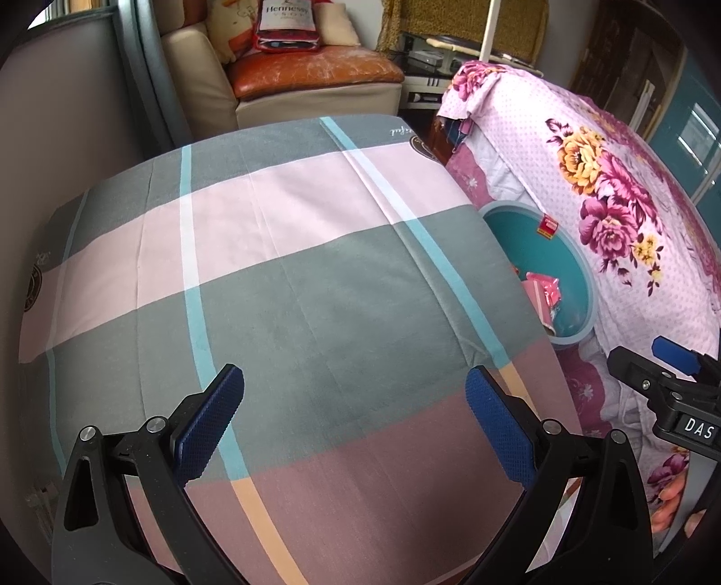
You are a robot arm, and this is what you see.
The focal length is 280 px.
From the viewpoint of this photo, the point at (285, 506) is 5.4 in away.
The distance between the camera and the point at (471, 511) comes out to 5.4 in.
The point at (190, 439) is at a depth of 2.5 in.
